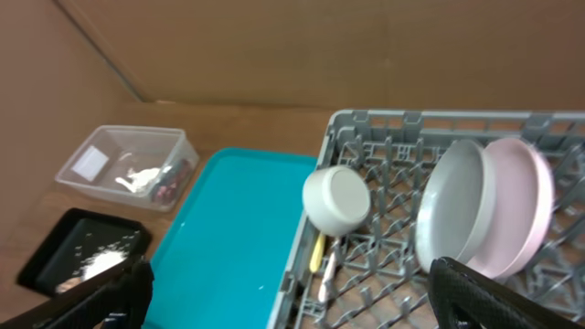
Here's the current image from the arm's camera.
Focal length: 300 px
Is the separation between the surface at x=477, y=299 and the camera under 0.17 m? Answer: Yes.
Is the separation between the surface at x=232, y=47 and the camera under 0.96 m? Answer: Yes.
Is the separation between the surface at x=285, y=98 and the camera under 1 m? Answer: Yes.
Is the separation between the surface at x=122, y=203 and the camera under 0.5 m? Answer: No.
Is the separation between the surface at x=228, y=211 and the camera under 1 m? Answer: Yes.
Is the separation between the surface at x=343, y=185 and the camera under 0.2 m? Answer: No.
